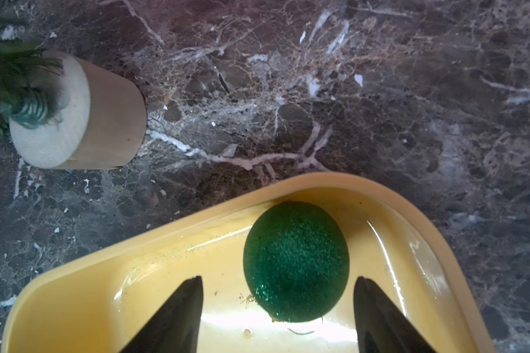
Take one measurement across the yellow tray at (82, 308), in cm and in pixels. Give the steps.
Physical size ~ 19.2 cm
Edges: (57, 268), (459, 268)
Size in pixels = 459 - 57 = 402 px
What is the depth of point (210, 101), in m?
0.187
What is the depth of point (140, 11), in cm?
20.9
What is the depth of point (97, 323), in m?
0.171
